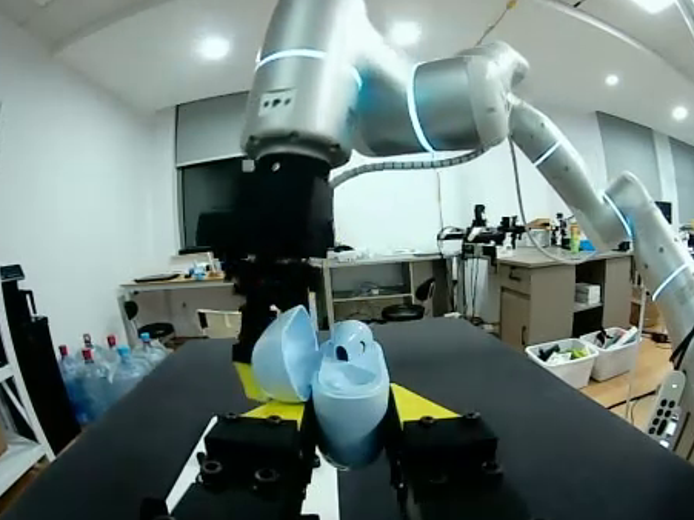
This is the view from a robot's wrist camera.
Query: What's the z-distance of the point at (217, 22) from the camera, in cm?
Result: The camera is separated from the point at (217, 22) by 161.6 cm.
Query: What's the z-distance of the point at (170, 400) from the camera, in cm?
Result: The camera is separated from the point at (170, 400) by 40.9 cm.
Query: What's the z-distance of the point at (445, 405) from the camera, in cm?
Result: The camera is separated from the point at (445, 405) by 37.4 cm.
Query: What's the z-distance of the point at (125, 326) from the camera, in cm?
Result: The camera is separated from the point at (125, 326) by 222.0 cm.
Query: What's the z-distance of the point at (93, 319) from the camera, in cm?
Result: The camera is separated from the point at (93, 319) by 183.8 cm.
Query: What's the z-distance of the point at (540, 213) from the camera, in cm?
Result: The camera is separated from the point at (540, 213) by 290.2 cm.
